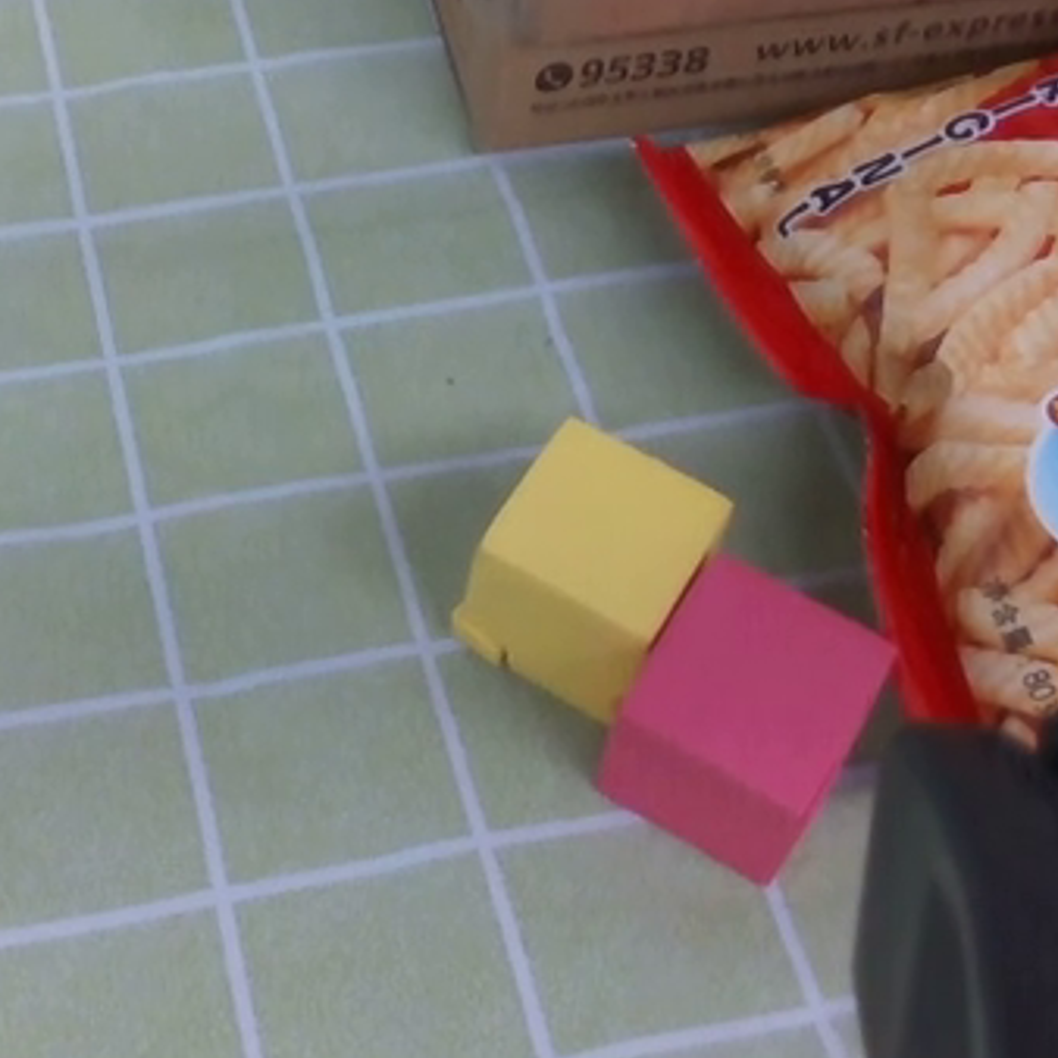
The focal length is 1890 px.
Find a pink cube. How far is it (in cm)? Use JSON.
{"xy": [746, 705], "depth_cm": 32.0}
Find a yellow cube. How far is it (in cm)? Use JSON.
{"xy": [593, 549], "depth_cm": 33.8}
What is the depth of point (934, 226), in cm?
35.7
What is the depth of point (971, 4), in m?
0.418
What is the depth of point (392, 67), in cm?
45.9
